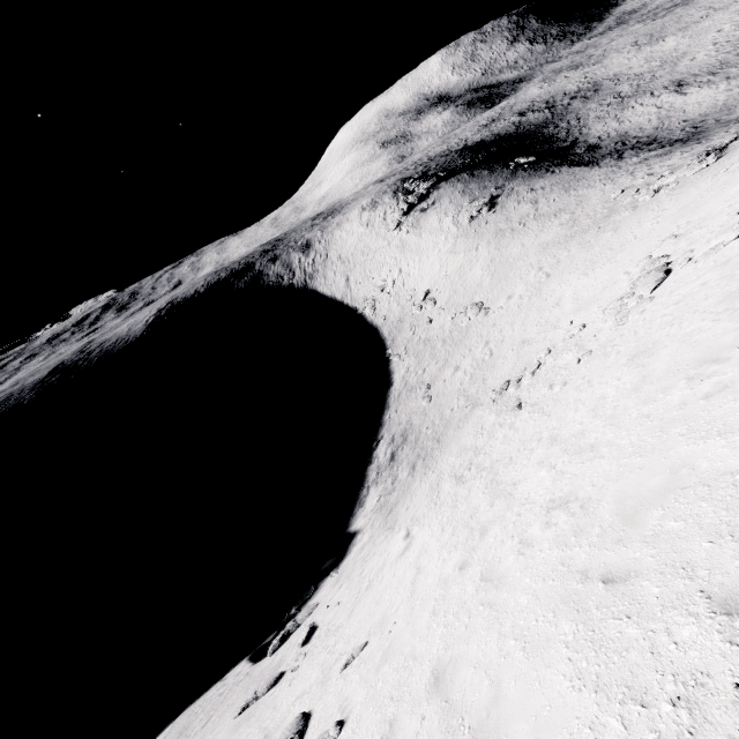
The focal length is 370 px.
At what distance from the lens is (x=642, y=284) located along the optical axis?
1531 centimetres

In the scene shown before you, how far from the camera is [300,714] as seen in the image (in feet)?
30.8

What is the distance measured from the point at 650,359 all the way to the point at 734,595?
840 centimetres

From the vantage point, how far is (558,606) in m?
5.41

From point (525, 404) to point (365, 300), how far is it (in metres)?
40.0

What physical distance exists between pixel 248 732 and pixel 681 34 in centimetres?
10236

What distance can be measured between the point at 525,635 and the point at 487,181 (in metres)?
55.7

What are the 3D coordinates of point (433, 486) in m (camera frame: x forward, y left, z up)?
(19.19, -3.33, -6.09)

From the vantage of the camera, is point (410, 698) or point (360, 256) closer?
point (410, 698)

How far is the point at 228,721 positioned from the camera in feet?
40.3

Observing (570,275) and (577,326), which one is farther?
(570,275)

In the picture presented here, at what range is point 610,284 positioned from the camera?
2017cm

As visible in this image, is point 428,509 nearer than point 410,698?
No

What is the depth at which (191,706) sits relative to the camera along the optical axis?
14.4 metres

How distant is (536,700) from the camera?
4379 mm

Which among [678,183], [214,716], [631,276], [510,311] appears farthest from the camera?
[510,311]

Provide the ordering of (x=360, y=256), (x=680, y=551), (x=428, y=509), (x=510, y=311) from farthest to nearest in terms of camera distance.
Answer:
(x=360, y=256) → (x=510, y=311) → (x=428, y=509) → (x=680, y=551)

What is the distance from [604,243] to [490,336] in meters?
10.2

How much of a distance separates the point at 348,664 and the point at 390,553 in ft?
19.5

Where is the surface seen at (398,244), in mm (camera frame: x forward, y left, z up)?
(54781, -4365, 18574)

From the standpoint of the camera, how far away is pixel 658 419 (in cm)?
755

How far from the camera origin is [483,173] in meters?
52.9

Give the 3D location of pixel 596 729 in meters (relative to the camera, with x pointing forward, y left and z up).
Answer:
(3.54, -2.17, -3.44)
